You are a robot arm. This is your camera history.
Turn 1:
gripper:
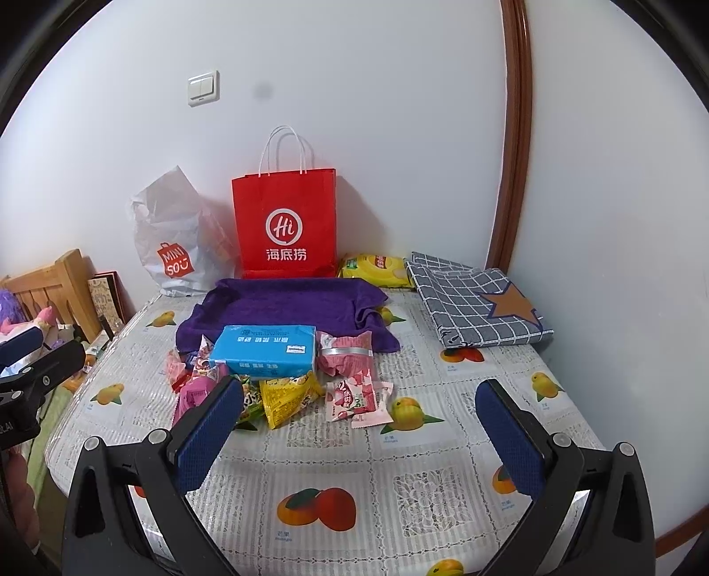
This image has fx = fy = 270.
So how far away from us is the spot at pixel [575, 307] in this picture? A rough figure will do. 42 cm
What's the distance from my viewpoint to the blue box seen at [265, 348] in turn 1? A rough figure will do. 36 cm
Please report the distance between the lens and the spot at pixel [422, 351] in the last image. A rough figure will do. 45 cm
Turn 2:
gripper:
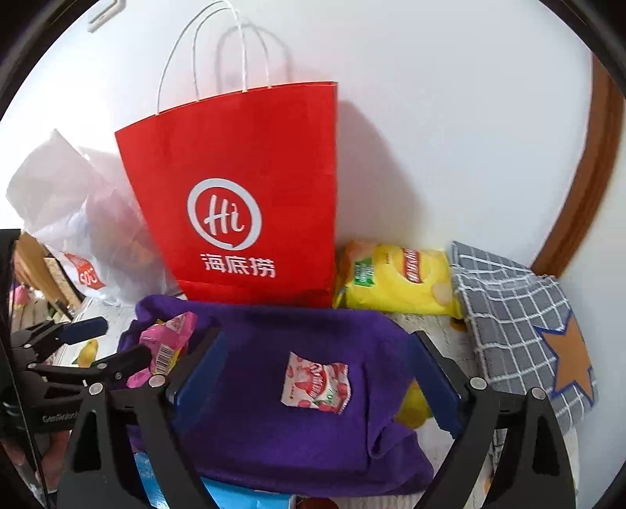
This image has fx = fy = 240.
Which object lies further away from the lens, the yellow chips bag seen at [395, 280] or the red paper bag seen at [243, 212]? The yellow chips bag
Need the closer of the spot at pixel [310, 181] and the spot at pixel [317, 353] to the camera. The spot at pixel [310, 181]
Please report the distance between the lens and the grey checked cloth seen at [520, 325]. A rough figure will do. 26 cm
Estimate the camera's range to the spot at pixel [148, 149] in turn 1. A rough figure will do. 49 cm
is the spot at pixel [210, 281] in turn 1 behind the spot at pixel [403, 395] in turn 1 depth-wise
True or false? True
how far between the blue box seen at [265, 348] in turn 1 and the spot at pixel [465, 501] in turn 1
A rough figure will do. 32 cm
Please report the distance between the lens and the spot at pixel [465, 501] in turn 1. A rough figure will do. 23 cm
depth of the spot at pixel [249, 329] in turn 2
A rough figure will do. 29 cm
